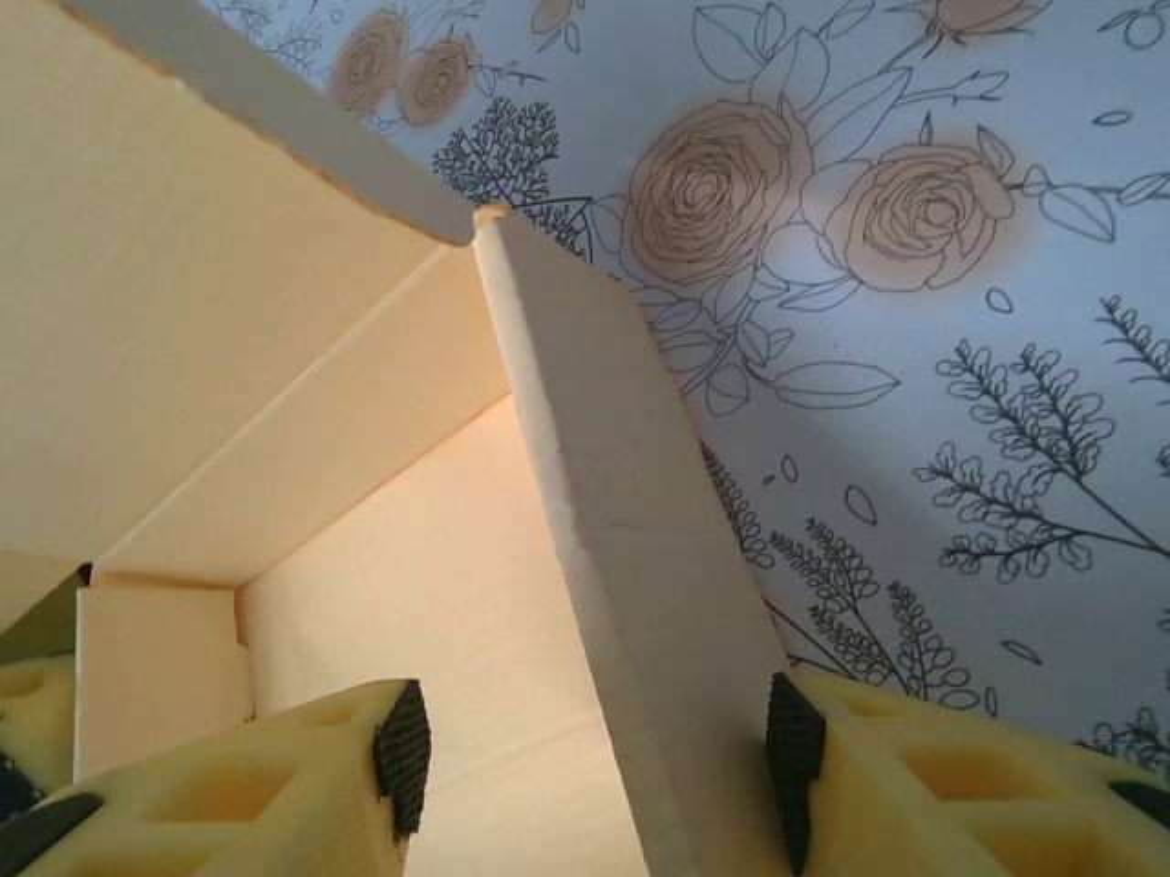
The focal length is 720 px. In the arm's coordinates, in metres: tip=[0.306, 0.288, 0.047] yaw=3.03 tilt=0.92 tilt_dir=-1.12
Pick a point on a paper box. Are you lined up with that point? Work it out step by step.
Paper box: at (351, 433)
Going straight down, the gripper lands at: (715, 697)
Gap right in the picture ≈ -0.072 m
Gap up in the picture ≈ 0.054 m
Picture right, in the arm's axes = (cos(yaw), sin(yaw)) = (cos(3.03), sin(3.03)) = (-0.994, 0.111)
Picture up, in the arm's axes = (-sin(yaw), cos(yaw)) = (-0.111, -0.994)
Move = gap right × picture right + gap up × picture up = -0.072 × (-0.994, 0.111) + 0.054 × (-0.111, -0.994) = (0.066, -0.062) m
Target = tip + move = (0.306, 0.288) + (0.066, -0.062) = (0.372, 0.226) m
Length of the move = √(0.066² + (-0.062)²) = 0.091 m
Lined up (within 0.02 m)? 0.091 ≥ 0.02, so no
